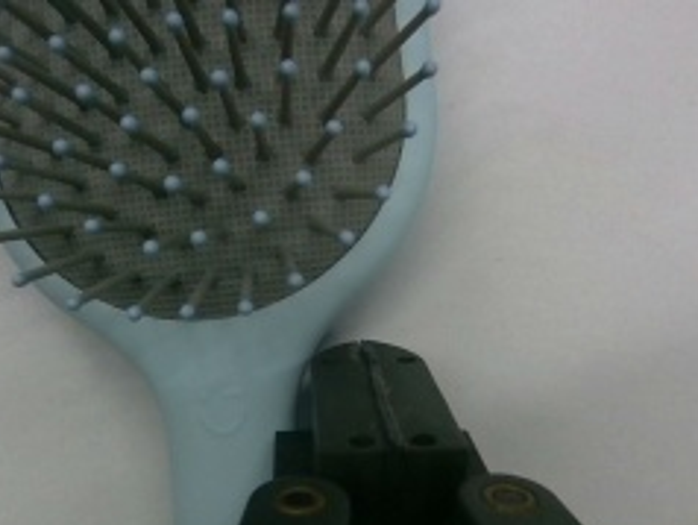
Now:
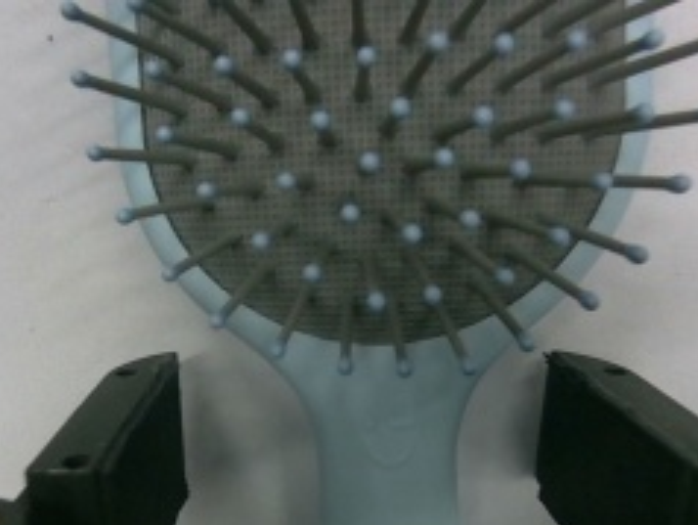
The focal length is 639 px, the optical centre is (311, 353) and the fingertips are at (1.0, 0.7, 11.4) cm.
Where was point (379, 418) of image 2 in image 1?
[212, 389]
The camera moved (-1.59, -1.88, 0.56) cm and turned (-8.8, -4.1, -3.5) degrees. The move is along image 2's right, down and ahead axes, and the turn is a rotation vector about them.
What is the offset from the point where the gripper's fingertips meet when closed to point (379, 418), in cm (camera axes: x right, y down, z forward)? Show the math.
Same point in image 1: (212, 389)
Lens distortion: small
Without the rotation = (212, 389) rotated by (8.8, 4.1, 3.5) degrees = (259, 286)
Shift in y = 286 - 418 = -132 px
Pixels from centre = 286 - 353 = -67 px
Depth = (focal length · move down - pixels from centre · move ahead) / shift = (639 · (-1.88) - (-67) · 0.56) / (-132) = (-1201.32 - (-37.52)) / (-132) = -1163.8 / (-132) = 8.8 cm
Right of the camera = (x - centre x) · depth / focal length = (379 - 311) · 8.8 / 639 = 0.9 cm
Down from the camera = (y - centre y) · depth / focal length = (418 - 353) · 8.8 / 639 = 0.9 cm
Offset = (right, down, depth) - fingertips = (0.9, 0.9, 8.8) - (1.0, 0.7, 11.4) = (-0.1, 0.2, -2.6) cm
Between the fingers? yes
